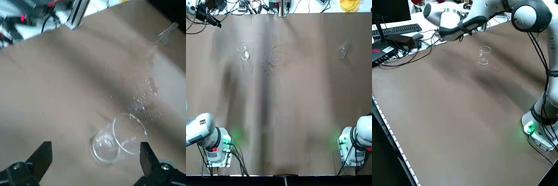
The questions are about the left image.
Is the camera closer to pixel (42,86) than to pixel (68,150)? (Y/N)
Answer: N
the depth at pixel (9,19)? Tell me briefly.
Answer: The camera is 521 mm from pixel (9,19).
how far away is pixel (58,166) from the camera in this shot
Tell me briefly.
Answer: It's roughly 344 mm from the lens.
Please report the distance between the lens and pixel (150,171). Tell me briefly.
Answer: It's about 100 mm away.
